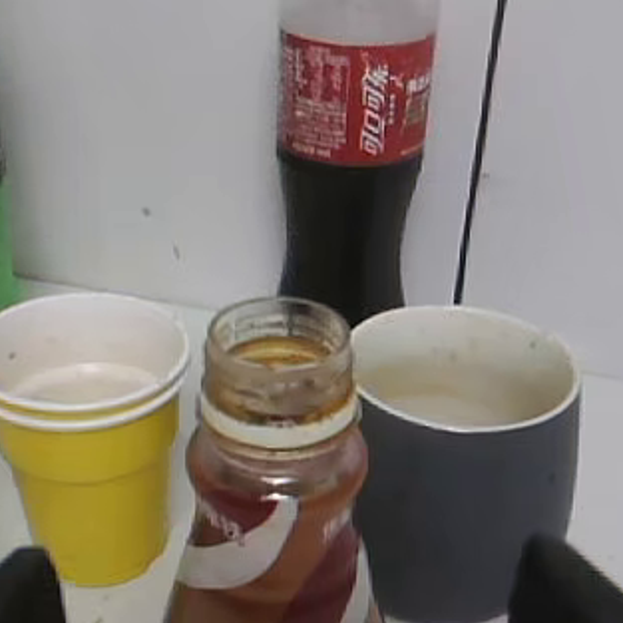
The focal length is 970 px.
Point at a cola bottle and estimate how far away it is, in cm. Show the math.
Location: (359, 36)
Endpoints: (279, 148), (421, 151)
Apparent size = √((421 - 279)² + (151 - 148)²) = 142 px
Actual size ≈ 5.4 cm
Distance = focal length × actual size / apparent size = 970 × 5.4 / 142 = 36.9 cm
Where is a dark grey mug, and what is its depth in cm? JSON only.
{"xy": [468, 391], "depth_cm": 34.8}
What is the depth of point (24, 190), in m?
0.488
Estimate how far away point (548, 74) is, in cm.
38.9
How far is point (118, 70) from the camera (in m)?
0.437
